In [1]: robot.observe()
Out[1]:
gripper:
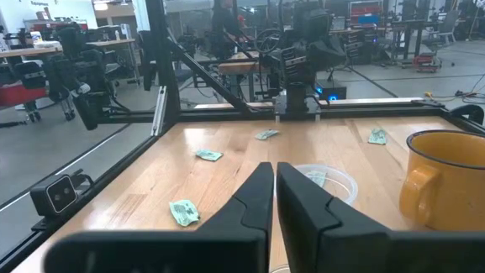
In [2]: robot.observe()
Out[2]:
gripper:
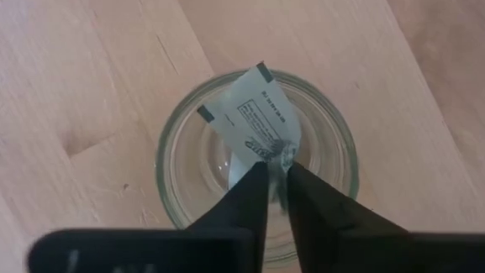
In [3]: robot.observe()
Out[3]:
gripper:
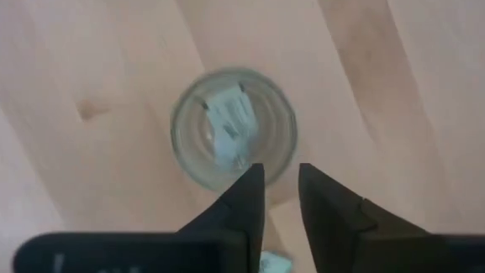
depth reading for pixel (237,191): 8 centimeters
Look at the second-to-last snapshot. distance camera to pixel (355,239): 5 centimeters
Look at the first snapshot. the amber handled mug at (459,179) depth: 28 centimeters
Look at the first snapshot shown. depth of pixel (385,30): 444 centimeters
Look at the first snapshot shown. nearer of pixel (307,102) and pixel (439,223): pixel (439,223)
